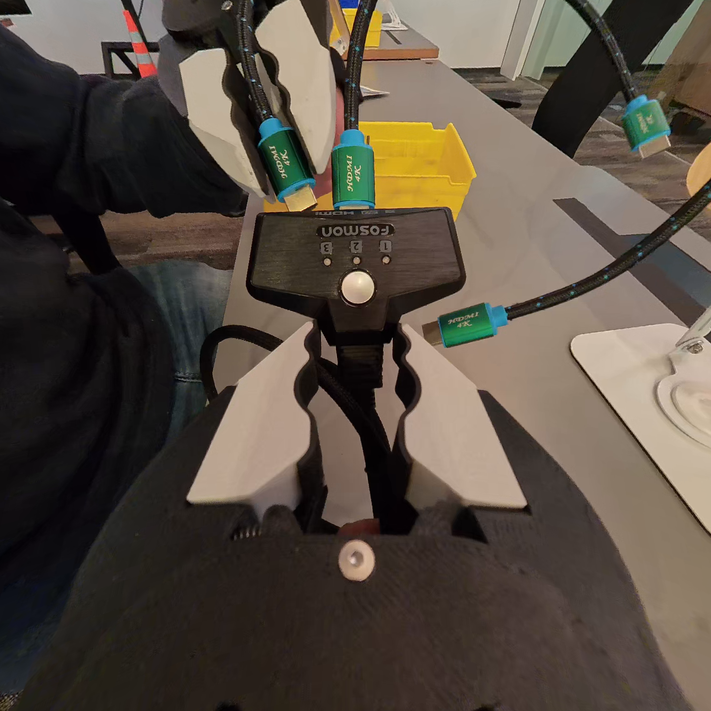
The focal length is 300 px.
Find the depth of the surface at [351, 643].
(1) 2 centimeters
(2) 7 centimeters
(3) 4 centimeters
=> (3)
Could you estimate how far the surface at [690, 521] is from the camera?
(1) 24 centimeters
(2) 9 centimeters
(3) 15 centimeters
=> (1)
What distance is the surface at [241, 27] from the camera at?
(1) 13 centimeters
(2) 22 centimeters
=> (1)
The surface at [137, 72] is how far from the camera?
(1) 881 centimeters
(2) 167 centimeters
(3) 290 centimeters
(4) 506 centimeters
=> (3)
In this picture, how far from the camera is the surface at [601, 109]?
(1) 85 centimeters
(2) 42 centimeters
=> (1)
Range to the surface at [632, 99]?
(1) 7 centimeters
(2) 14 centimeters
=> (2)
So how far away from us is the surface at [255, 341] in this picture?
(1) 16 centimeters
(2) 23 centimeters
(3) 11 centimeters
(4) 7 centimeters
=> (1)
